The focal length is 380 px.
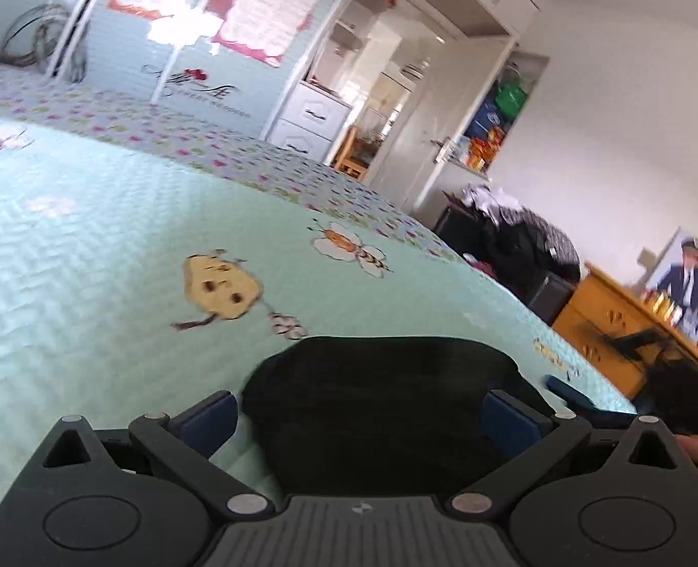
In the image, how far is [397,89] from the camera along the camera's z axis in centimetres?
316.1

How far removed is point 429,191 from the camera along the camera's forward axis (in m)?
2.686

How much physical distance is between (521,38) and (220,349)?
11.166 feet

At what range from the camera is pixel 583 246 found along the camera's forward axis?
1842 mm

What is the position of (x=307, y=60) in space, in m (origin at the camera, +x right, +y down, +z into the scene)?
(-0.257, -1.351, 2.017)

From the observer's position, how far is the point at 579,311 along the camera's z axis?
129.6 cm

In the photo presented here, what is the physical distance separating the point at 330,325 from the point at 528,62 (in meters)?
3.051

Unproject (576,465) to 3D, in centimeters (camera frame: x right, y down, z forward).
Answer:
(5.7, 4.6, 7.6)

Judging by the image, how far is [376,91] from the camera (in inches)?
123.18

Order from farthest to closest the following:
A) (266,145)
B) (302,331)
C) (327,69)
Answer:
1. (327,69)
2. (266,145)
3. (302,331)

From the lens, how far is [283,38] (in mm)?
1881

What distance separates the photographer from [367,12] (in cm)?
233.4

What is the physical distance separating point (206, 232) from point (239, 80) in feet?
6.440

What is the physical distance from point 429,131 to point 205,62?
1.774m

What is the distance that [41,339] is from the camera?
15.8 centimetres

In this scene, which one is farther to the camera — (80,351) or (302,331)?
(302,331)

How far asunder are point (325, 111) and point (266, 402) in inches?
92.10

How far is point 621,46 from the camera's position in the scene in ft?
5.542

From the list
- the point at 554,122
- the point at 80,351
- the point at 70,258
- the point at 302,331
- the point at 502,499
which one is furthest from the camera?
the point at 554,122

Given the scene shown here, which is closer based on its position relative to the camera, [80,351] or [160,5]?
[80,351]

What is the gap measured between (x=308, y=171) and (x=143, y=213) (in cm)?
88.4

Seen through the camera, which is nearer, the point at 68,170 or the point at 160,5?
the point at 68,170

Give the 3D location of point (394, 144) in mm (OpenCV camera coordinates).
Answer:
(390, -1228, 3186)
